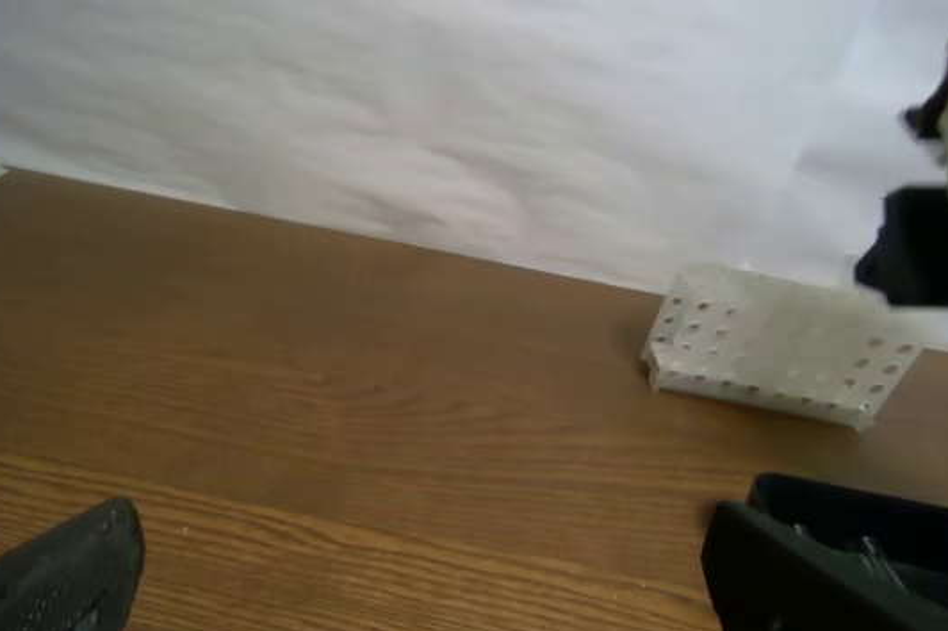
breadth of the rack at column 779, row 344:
10.5 cm
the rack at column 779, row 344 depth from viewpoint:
45.1 cm
